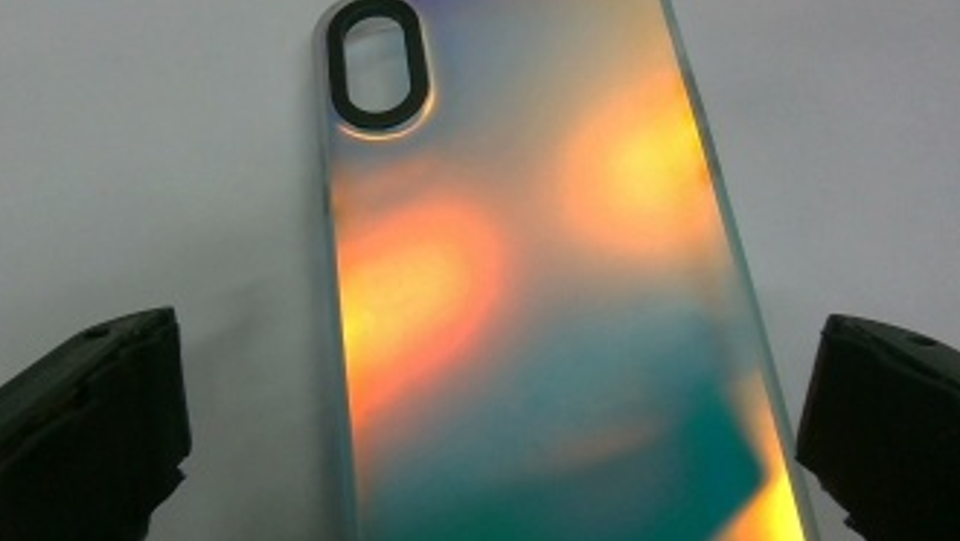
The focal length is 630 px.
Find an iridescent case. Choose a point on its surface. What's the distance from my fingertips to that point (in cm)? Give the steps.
Where the fingertips would meet: at (487, 354), depth ≈ 11.4 cm
Iridescent case: at (580, 527), depth ≈ 10.2 cm
Forward = object depth - fingertip depth = 10.2 - 11.4 = -1.2 cm
Right of the fingertips ≈ 1.4 cm
Down from the fingertips ≈ 2.7 cm
Distance = sqrt(forward^2 + right^2 + down^2) = sqrt((-1.2)^2 + 1.4^2 + 2.7^2) = 3.3 cm
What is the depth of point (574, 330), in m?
0.111
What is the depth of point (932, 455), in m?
0.064
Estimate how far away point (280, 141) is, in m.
0.135
